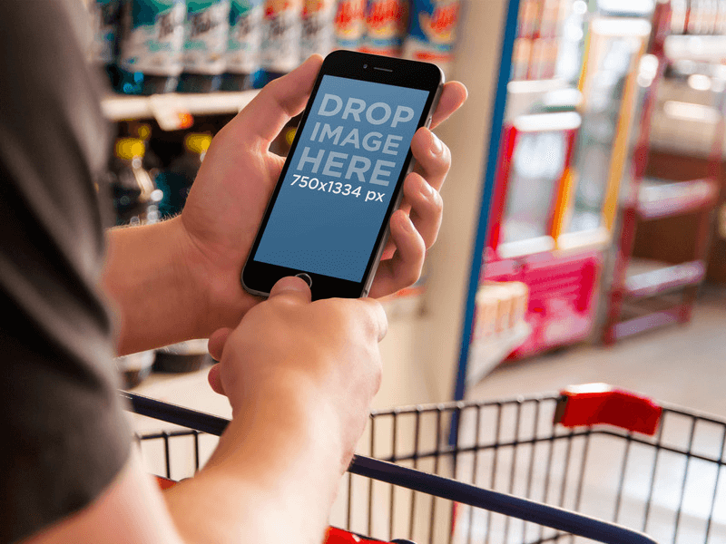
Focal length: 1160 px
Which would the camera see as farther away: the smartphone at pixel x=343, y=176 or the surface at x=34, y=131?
smartphone at pixel x=343, y=176

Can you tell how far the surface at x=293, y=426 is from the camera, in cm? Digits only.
41.7

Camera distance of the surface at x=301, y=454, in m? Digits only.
0.413

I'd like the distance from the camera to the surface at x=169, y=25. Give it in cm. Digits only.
78.5

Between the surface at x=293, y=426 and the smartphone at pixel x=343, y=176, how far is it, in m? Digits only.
0.210

